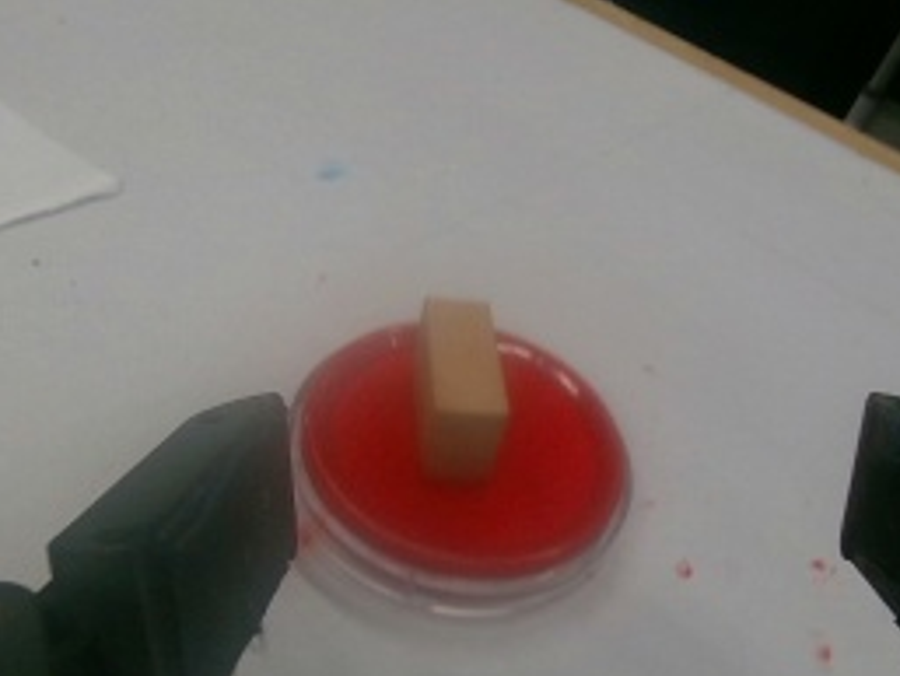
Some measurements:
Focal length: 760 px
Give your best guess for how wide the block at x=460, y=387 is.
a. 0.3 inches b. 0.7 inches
b
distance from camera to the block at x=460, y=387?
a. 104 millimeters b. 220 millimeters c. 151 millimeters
c
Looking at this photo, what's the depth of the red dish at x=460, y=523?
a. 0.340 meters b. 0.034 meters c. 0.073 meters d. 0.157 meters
d
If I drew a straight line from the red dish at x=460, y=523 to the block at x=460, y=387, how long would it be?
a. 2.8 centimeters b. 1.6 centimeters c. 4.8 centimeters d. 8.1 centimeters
a
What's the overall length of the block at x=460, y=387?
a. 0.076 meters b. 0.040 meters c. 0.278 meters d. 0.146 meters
b
